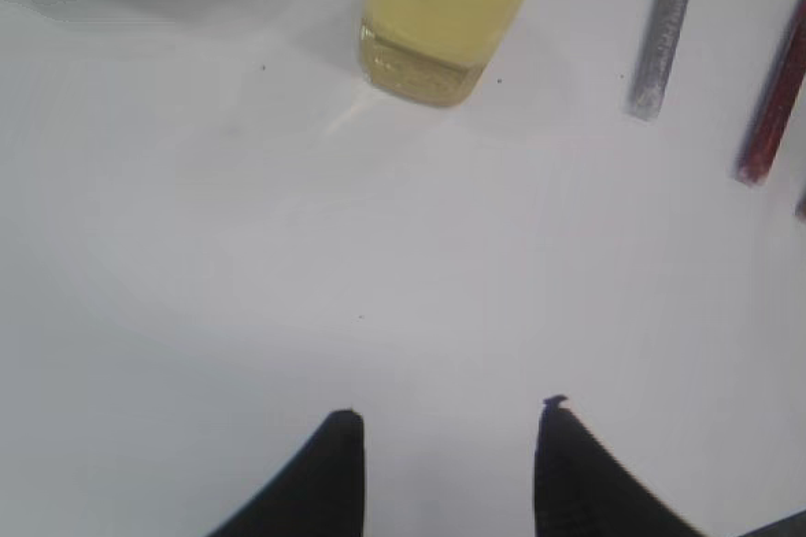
Measured left/right from the fingertips, the red pen at pixel (765,139) sits 6.6 inches to the right.
Measured left/right from the fingertips, the silver pen at pixel (644,86) sits 4.1 inches to the right.
Measured left/right from the fingertips, the bottle sits 0.2 inches to the left.
In tool coordinates, the vertical delta from the gripper's pointing axis to the bottle is 2.8 inches up.
